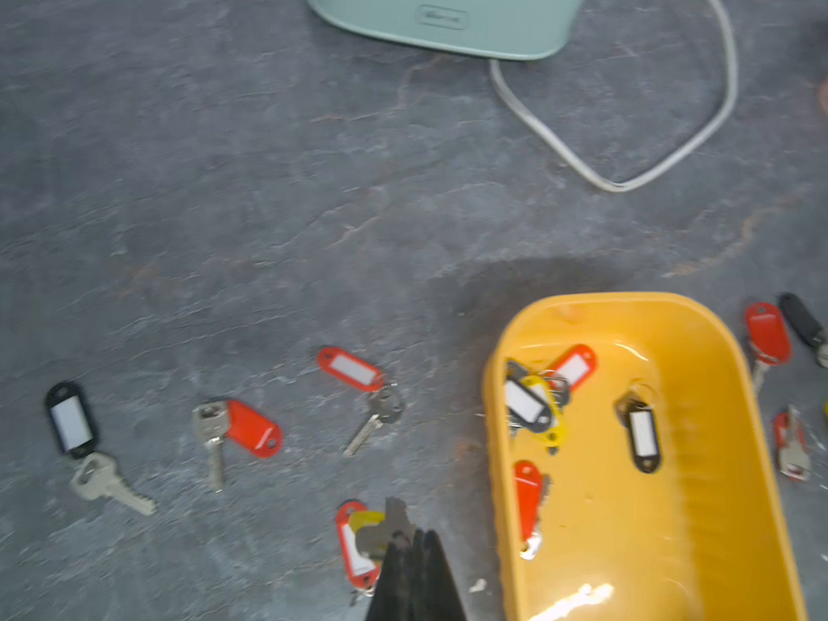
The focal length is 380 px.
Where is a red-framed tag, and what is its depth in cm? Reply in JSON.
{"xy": [364, 571], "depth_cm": 24.5}
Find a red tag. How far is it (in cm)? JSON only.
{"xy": [341, 364], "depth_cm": 26.7}
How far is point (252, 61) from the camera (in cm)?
31.5
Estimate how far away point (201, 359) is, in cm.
26.3
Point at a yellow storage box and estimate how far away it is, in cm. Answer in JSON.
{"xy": [660, 580], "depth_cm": 26.8}
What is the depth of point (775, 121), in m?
0.371
